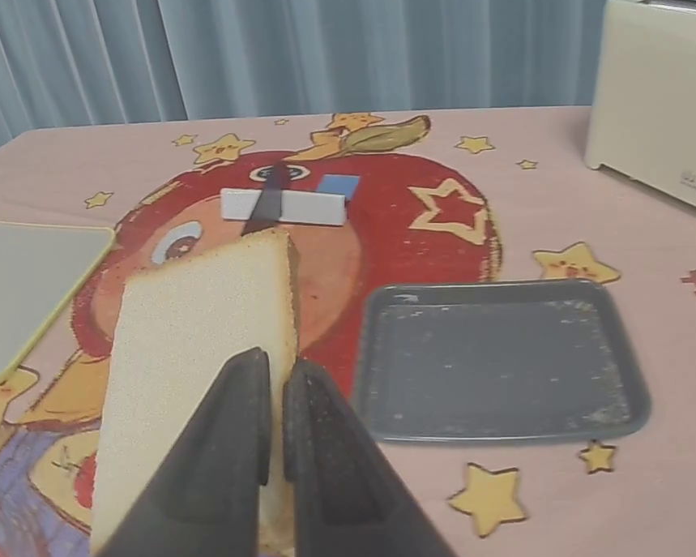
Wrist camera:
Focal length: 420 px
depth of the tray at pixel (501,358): 249 mm.
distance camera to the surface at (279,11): 898 mm.
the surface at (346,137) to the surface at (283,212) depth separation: 123 mm.
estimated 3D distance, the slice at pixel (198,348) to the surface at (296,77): 1080 mm.
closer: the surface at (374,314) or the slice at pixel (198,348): The slice at pixel (198,348).
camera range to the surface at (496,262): 312 mm.
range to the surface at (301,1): 842 mm.
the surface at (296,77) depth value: 1027 mm.
